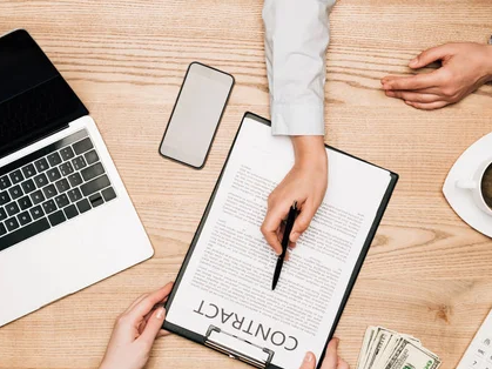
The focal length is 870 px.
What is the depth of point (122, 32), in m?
1.176
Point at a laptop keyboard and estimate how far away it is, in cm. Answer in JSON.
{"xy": [12, 205], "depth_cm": 114.6}
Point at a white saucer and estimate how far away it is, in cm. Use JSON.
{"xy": [470, 170], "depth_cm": 117.2}
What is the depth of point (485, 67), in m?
1.163
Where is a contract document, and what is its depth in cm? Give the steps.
Location: (247, 259)
Opposite edges: (223, 350), (331, 148)
Size in pixels = sqrt((331 - 223)**2 + (350 - 148)**2) = 229 px
Physical size ~ 30.8 cm
Distance from the camera = focal length * physical size / size in pixels = 870 * 30.8 / 229 = 117.0 cm
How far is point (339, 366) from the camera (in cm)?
116.6
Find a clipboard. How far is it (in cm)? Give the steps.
Location: (244, 344)
Opposite edges: (221, 351), (350, 154)
Size in pixels = sqrt((350 - 221)**2 + (351 - 154)**2) = 235 px
Physical size ~ 31.6 cm
Distance from the camera = focal length * physical size / size in pixels = 870 * 31.6 / 235 = 117.0 cm
